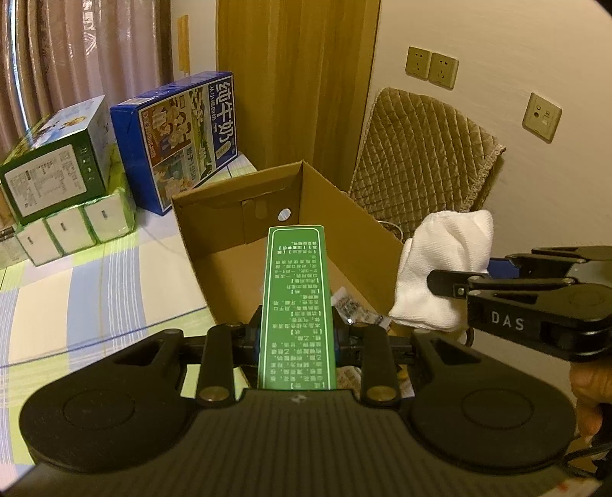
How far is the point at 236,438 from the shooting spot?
46mm

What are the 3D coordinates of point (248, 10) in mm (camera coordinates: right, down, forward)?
(-120, -549, 501)

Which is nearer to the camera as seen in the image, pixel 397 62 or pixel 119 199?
pixel 119 199

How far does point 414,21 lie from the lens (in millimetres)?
577

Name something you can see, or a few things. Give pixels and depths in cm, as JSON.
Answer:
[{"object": "green box", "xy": [295, 306], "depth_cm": 12.0}, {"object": "striped tablecloth", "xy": [96, 275], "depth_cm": 40.2}, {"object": "blue milk box", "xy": [184, 142], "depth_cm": 50.8}]

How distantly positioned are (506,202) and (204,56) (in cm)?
88.7

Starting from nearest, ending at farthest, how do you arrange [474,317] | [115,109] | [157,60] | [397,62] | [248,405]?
[248,405], [474,317], [115,109], [397,62], [157,60]

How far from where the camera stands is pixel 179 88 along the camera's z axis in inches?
17.48

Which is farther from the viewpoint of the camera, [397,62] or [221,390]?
[397,62]

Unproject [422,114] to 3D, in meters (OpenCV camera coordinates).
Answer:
(0.327, -0.343, 0.657)

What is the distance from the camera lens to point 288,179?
17.29 inches

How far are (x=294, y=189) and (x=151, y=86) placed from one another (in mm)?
1185

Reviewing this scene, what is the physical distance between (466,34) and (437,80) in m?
0.17

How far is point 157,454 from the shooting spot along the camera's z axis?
38mm

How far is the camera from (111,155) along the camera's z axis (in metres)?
0.50

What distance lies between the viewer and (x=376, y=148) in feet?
2.69

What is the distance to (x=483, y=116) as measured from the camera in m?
0.55

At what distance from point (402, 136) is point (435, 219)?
635 millimetres
